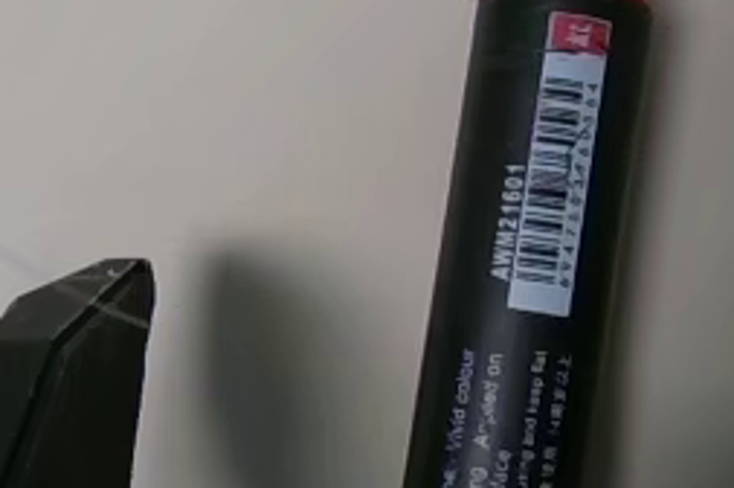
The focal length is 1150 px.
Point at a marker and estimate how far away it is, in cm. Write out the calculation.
Pixel: (520, 381)
Endpoints: (425, 346), (603, 373)
Size in the image = √((603 - 425)² + (373 - 346)²) = 180 px
Real size ≈ 1.8 cm
Depth = focal length · real size / size in the image = 1150 · 1.8 / 180 = 11.5 cm
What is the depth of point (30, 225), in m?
0.135
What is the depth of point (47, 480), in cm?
8.8
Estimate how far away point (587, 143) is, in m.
0.114
